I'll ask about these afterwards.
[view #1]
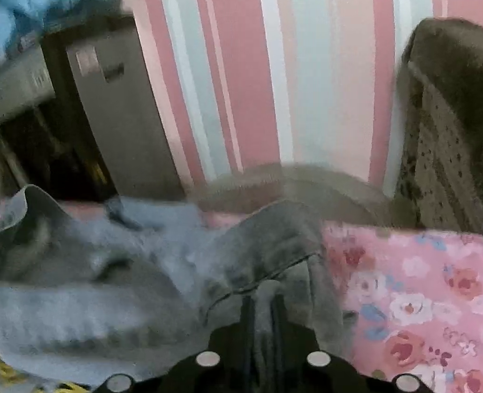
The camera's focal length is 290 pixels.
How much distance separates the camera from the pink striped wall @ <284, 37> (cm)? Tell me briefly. Estimated at 57.2 cm.
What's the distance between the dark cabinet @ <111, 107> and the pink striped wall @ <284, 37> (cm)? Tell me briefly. They're about 41.2 cm apart.
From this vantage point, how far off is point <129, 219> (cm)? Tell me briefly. That's 29.2 cm.
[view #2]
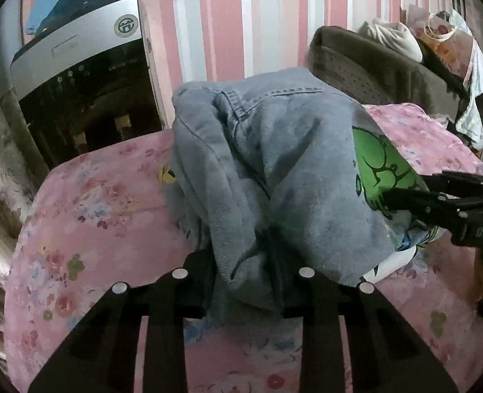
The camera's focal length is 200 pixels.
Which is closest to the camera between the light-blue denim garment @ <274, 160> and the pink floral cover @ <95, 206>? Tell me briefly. The light-blue denim garment is closest.
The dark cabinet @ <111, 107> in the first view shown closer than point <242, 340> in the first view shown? No
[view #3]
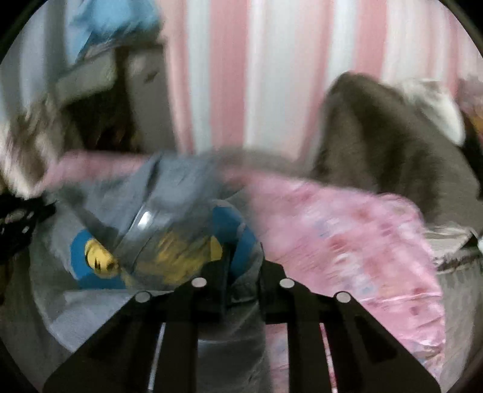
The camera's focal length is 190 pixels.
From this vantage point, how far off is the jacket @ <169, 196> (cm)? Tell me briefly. About 26.8 cm.
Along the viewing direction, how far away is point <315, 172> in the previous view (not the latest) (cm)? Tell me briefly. 10.7 cm, roughly.
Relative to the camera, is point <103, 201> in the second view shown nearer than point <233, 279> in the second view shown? No
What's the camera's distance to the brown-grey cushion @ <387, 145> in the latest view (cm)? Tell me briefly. Close to 27.9 cm.
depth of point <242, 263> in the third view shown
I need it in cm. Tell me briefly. 9.8 cm or so.
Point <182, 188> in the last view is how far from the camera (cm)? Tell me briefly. Depth: 28.5 cm.
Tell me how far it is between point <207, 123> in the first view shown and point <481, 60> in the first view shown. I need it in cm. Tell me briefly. 65.5 cm
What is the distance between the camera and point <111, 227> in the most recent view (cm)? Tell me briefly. Roughly 20.1 cm.
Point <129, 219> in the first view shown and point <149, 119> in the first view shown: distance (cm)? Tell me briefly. Around 53.0 cm, point to point.
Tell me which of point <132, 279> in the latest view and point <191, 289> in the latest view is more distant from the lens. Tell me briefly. Point <132, 279> in the latest view, by depth.
